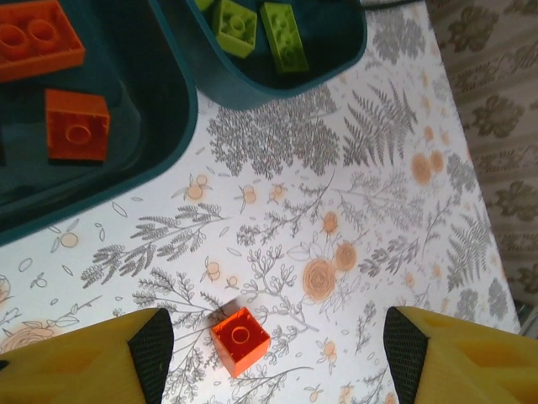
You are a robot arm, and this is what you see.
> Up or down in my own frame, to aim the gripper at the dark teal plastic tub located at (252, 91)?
Up
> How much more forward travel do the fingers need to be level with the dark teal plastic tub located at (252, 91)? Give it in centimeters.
15.8 centimeters
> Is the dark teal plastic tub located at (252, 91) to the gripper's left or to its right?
Left
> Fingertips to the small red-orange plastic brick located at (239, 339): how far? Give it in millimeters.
158 millimeters
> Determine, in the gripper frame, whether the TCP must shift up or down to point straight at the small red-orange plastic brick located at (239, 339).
Down
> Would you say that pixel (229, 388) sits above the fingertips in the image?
No
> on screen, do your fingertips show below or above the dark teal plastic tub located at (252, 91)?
Below
